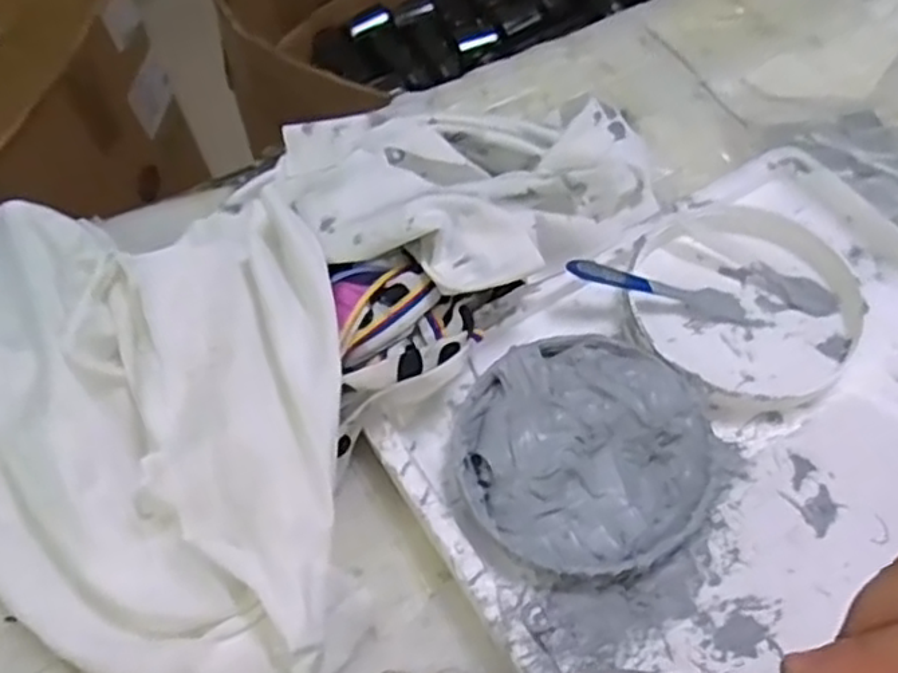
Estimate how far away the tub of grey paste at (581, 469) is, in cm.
33.1
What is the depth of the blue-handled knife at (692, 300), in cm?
36.5
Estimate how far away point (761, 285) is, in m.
0.355
